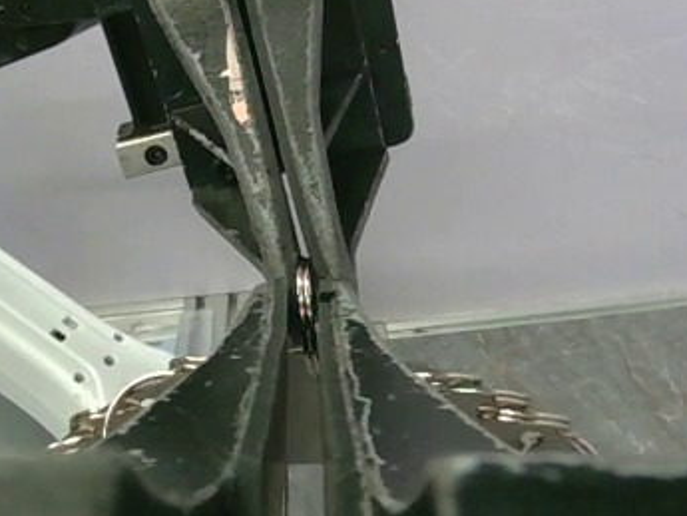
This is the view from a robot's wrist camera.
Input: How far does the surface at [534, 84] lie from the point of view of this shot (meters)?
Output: approx. 0.699 m
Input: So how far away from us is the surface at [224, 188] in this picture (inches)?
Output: approx. 8.1 in
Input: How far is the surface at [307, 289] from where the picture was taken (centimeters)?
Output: approx. 15.4 cm
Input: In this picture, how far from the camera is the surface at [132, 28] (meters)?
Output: approx. 0.209 m
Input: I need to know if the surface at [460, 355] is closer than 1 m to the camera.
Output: yep
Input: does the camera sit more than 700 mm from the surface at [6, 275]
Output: nope
